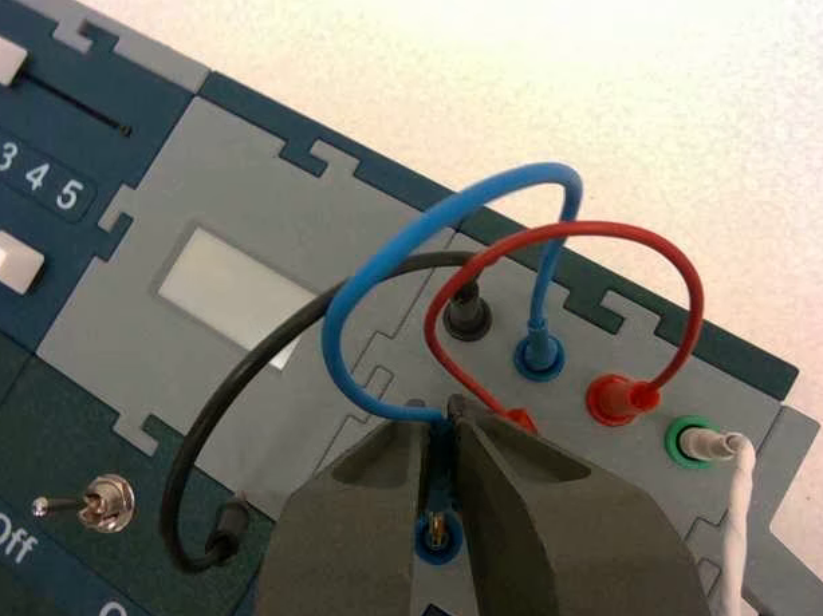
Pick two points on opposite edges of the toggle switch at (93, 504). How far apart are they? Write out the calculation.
Real size: about 2.7 cm
Endpoints: (34, 504), (136, 504)
Size in pixels = 136 - 34 = 102 px
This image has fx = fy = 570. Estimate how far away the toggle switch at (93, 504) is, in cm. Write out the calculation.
Distance from the camera = focal length * real size / size in pixels = 570 * 2.7 / 102 = 15.1 cm
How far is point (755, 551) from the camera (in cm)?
14.4
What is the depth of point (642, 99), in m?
0.255
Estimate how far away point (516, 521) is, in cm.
8.3
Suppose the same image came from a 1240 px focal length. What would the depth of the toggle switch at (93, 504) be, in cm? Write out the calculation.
Distance from the camera = focal length * real size / size in pixels = 1240 * 2.7 / 102 = 32.8 cm
